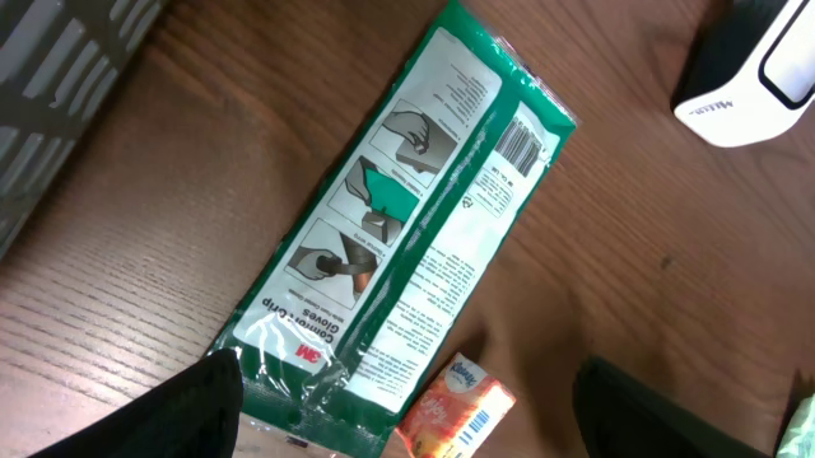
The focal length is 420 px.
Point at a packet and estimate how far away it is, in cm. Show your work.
Location: (338, 326)
Edges: (278, 426), (515, 58)
Apparent span = √((515 - 278)² + (426 - 58)²) = 438 px
Actual span ≈ 30.2 cm
Depth = focal length × actual span / apparent span = 420 × 30.2 / 438 = 29.0 cm
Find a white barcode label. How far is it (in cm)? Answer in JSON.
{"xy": [518, 146], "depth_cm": 30.7}
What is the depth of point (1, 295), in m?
0.212
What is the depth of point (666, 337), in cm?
40.6
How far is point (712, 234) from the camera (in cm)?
42.1
